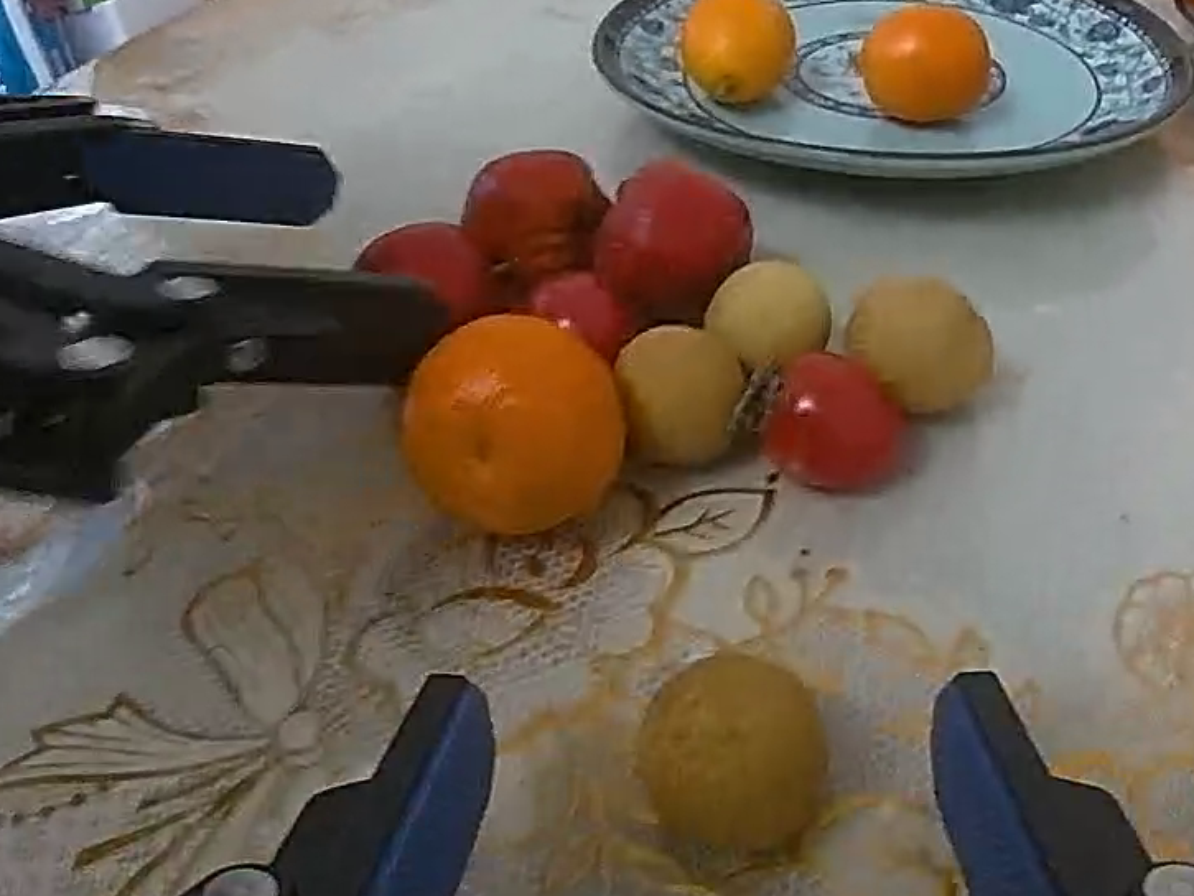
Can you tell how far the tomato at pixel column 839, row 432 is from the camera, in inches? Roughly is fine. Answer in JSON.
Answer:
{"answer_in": 6}
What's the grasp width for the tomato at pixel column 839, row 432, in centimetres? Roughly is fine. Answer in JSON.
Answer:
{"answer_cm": 2}
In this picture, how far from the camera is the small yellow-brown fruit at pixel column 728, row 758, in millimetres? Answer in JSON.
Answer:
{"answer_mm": 115}
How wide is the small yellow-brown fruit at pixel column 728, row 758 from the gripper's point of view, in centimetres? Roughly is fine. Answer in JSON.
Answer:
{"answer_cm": 2}
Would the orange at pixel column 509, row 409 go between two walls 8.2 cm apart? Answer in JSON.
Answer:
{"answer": true}
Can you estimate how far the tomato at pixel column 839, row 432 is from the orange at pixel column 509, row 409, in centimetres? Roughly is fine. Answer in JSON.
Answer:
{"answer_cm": 5}
